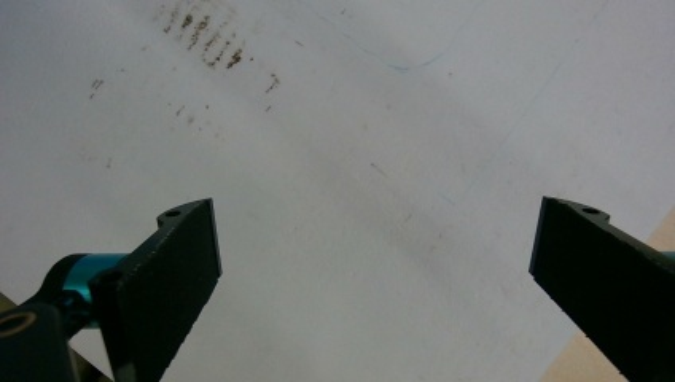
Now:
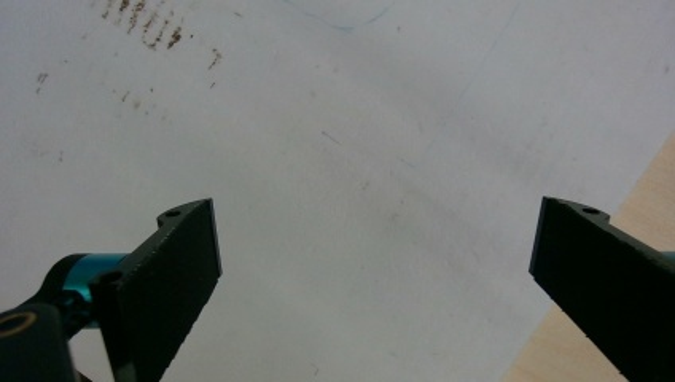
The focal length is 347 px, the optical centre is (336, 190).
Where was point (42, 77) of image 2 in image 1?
[96, 83]
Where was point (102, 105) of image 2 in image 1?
[156, 117]
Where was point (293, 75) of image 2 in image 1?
[348, 107]
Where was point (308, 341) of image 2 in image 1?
[341, 360]
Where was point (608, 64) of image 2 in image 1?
[634, 126]
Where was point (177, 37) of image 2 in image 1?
[237, 58]
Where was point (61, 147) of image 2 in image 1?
[110, 154]
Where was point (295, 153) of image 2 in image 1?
[343, 181]
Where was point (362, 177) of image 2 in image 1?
[405, 209]
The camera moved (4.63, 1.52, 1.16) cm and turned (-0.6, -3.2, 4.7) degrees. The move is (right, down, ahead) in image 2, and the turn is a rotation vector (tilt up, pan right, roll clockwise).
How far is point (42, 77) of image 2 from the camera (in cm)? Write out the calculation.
In image 1: (96, 83)
Lens distortion: small
With the camera's turn undone = (96, 83) rotated by (0.6, 3.2, -4.7) degrees = (115, 102)
Shift in x = 115 − 42 = 73 px
Pixels from centre = 115 − 336 = -221 px
Depth = (focal length × move right − pixels from centre × move ahead) / shift = (347 × 4.63 − (-221) × 1.16) / 73 = (1606.61 − (-256.36)) / 73 = 1862.97 / 73 = 25.5 cm
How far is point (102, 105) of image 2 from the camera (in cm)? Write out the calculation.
In image 1: (156, 117)
Lens distortion: small
With the camera's turn undone = (156, 117) rotated by (0.6, 3.2, -4.7) degrees = (174, 129)
Shift in x = 174 − 102 = 72 px
Pixels from centre = 174 − 336 = -162 px
Depth = (focal length × move right − pixels from centre × move ahead) / shift = (347 × 4.63 − (-162) × 1.16) / 72 = (1606.61 − (-187.92)) / 72 = 1794.53 / 72 = 24.9 cm
